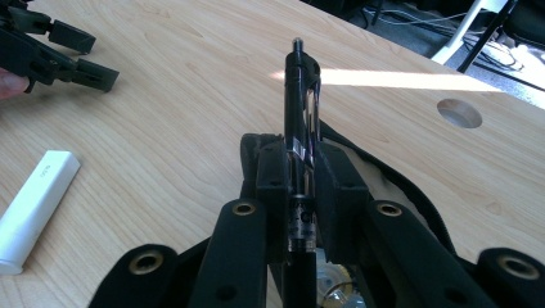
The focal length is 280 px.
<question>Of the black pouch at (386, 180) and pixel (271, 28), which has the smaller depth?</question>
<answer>the black pouch at (386, 180)</answer>
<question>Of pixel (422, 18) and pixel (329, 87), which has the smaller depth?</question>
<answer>pixel (329, 87)</answer>
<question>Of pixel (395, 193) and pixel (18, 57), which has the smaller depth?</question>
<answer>pixel (395, 193)</answer>
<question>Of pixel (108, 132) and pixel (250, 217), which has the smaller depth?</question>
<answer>pixel (250, 217)</answer>
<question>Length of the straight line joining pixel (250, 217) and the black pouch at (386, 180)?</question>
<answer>123 millimetres</answer>
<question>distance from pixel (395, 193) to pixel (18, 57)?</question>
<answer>299 millimetres</answer>
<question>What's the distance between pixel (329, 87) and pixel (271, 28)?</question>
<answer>145 millimetres</answer>
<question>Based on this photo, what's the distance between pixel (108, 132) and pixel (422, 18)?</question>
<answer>2008 millimetres</answer>
